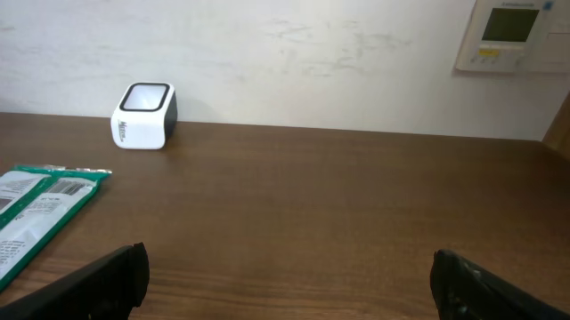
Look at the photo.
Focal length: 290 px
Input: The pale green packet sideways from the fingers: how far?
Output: left by 30.5 cm
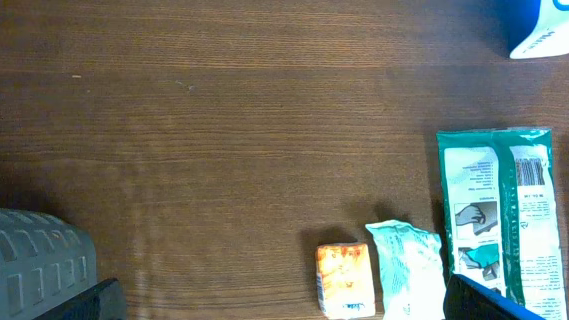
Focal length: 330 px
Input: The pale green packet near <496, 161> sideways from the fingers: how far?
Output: right by 23.6 cm
